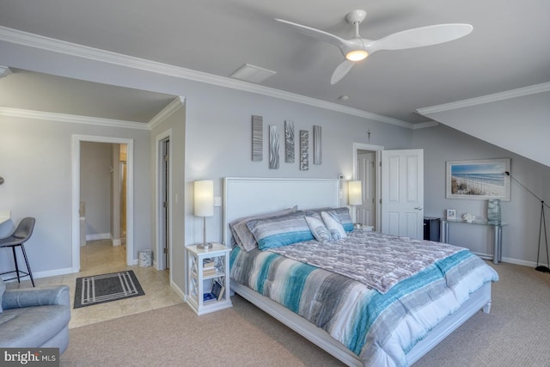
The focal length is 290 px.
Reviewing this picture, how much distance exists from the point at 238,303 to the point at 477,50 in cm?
358

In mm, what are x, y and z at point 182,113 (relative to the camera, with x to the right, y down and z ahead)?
(-1086, -818, 3357)

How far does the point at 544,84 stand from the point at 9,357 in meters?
5.83

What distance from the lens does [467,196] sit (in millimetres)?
5266

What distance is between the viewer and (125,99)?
336cm

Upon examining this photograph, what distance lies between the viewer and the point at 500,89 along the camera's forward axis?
12.7ft

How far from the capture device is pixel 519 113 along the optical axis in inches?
154

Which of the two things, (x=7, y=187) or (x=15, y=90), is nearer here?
(x=15, y=90)

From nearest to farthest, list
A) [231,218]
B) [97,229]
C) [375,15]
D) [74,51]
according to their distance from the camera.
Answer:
1. [375,15]
2. [74,51]
3. [231,218]
4. [97,229]

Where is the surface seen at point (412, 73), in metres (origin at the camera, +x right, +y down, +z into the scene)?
(1.61, -1.28, 3.33)

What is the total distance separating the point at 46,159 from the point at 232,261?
125 inches

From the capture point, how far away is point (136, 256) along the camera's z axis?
186 inches

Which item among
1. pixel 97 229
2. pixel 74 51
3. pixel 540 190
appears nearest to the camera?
pixel 74 51

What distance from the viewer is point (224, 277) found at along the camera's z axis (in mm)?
3146

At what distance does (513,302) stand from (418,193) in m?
2.24

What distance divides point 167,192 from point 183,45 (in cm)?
236

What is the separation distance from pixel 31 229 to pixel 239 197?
2.62 metres

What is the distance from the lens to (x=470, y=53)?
112 inches

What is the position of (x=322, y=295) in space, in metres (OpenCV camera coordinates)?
(0.35, 0.83, 2.12)

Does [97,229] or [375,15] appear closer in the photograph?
[375,15]

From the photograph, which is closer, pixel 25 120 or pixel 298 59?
pixel 298 59

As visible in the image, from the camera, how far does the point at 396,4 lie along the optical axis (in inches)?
81.7

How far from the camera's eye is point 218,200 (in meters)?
3.47
